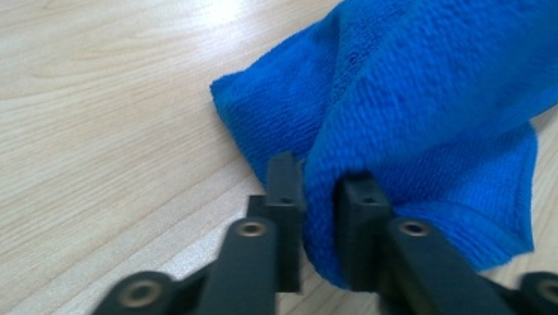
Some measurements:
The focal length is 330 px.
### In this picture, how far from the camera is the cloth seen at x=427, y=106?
84 millimeters.

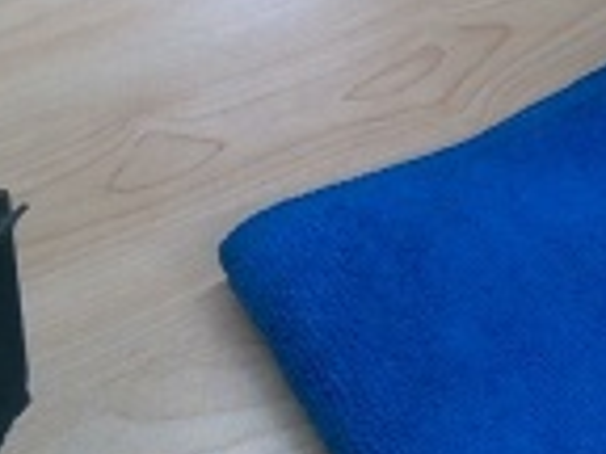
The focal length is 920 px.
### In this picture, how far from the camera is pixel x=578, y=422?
197 millimeters.

